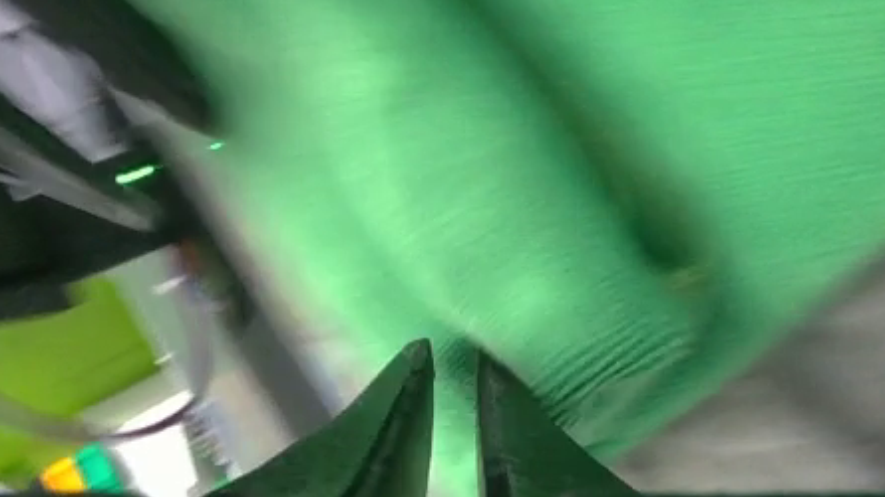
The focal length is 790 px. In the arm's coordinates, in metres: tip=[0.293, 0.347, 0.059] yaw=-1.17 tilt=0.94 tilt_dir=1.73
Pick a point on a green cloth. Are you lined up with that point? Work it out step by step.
Green cloth: at (587, 76)
Spot straight below the gripper: (453, 359)
Offset right in the picture ~ 0.000 m
Offset up in the picture ~ 0.049 m
Picture right, in the arm's axes = (cos(yaw), sin(yaw)) = (cos(-1.17), sin(-1.17)) = (0.390, -0.921)
Picture up, in the arm's axes = (-sin(yaw), cos(yaw)) = (0.921, 0.390)
Move = offset right * picture right + offset up * picture up = 0.000 * (0.390, -0.921) + 0.049 * (0.921, 0.390) = (0.045, 0.019) m
New position = tip + move = (0.293, 0.347) + (0.045, 0.019) = (0.338, 0.366) m
Distance to move = sqrt(0.045**2 + 0.019**2) = 0.049 m
Lined up (within 0.02 m)? 0.049 >= 0.02, so no
